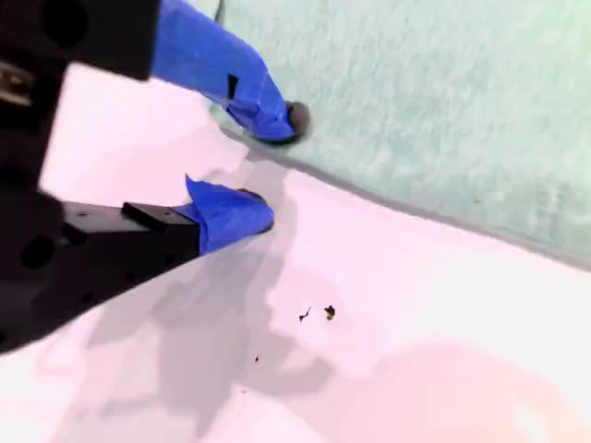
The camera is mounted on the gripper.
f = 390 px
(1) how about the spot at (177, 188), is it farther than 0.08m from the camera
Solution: Yes.
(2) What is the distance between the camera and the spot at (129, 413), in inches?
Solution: 5.1in.
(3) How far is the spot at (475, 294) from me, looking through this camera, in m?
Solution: 0.108m.
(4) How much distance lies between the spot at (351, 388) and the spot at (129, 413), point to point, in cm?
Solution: 7.3cm.
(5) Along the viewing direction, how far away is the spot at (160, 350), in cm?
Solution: 13.3cm.
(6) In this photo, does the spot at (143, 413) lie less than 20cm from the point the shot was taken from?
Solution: Yes.
